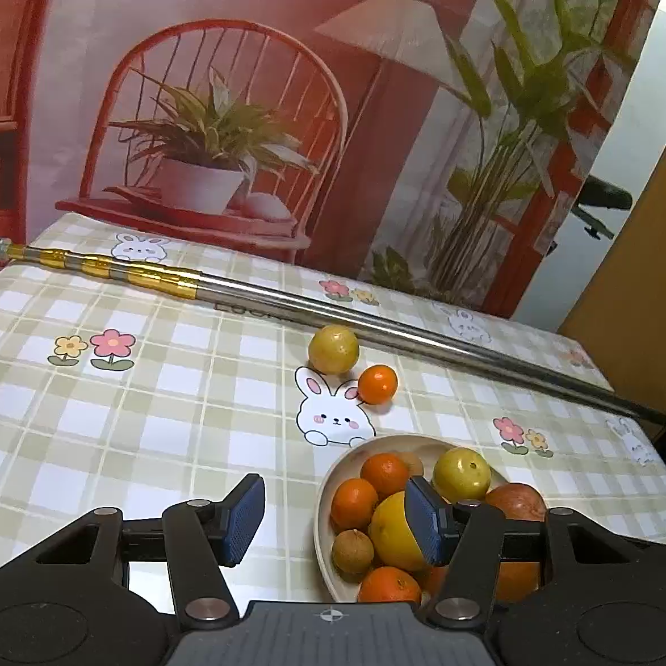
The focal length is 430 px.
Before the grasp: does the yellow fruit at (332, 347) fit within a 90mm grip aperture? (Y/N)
Y

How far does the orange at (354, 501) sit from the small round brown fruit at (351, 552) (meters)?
It's about 0.034m.

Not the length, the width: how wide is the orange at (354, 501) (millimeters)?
Just about 27mm.

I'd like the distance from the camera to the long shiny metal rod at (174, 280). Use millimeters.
The camera is 405mm from the long shiny metal rod at (174, 280).

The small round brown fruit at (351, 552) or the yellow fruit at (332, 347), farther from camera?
Looks like the yellow fruit.

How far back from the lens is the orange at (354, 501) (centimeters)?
Roughly 26.1cm from the viewpoint.

